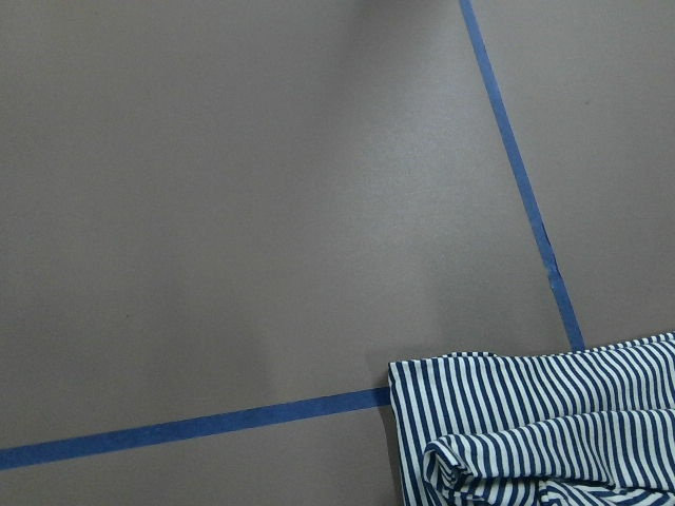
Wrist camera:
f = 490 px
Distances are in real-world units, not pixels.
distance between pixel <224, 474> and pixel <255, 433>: 2.5 centimetres
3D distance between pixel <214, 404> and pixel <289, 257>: 9.4 centimetres
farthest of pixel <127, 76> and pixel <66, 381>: pixel <127, 76>
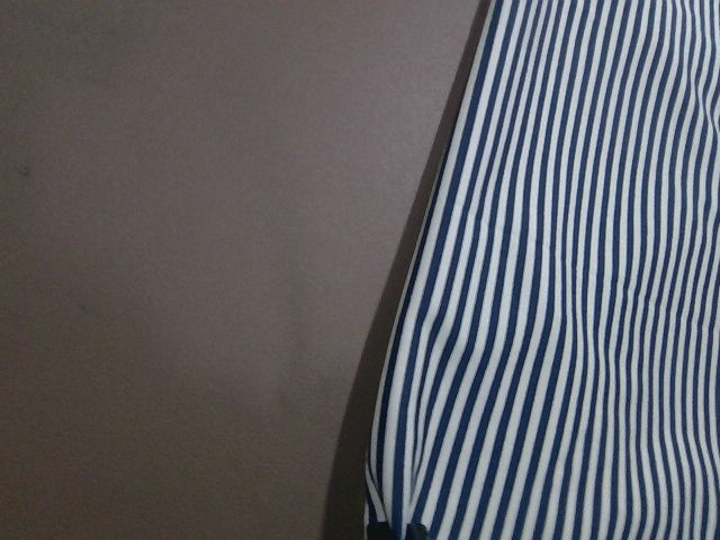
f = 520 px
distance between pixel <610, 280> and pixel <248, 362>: 14.9 centimetres
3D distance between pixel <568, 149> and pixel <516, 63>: 4.2 centimetres
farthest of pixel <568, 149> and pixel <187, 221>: pixel <568, 149>
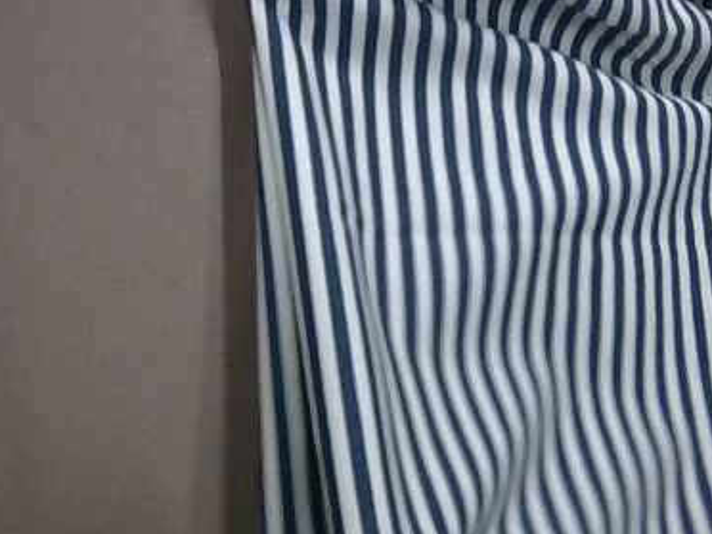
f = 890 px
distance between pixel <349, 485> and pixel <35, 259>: 8.4 centimetres
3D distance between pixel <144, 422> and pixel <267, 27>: 9.7 centimetres
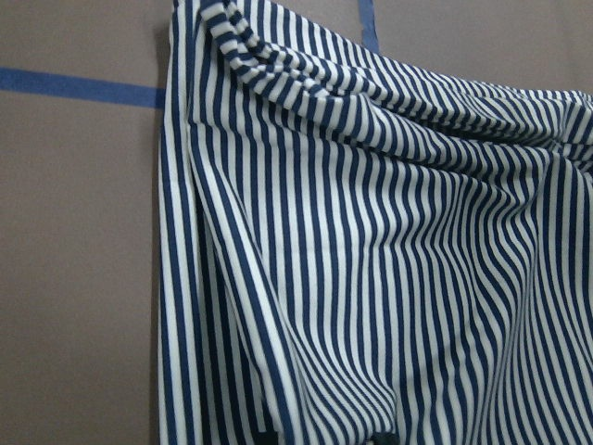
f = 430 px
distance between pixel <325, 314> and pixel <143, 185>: 9.3 centimetres
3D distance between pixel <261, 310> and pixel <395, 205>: 8.9 centimetres
